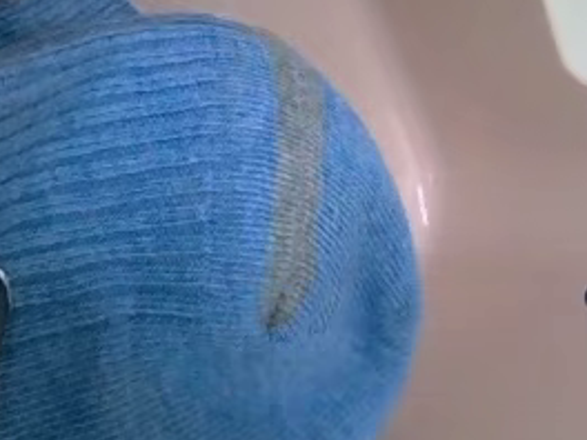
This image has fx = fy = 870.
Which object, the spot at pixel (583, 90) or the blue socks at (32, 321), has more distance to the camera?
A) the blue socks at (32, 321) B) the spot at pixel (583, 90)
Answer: B
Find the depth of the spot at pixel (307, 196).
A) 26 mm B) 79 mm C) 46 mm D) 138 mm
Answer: D
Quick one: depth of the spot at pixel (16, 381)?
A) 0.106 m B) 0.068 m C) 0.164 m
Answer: A
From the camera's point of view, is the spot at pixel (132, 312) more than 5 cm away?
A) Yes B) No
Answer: A
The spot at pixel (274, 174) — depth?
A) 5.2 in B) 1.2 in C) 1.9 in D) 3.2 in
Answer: A
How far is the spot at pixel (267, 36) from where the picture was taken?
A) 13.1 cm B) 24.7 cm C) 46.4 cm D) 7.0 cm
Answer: A
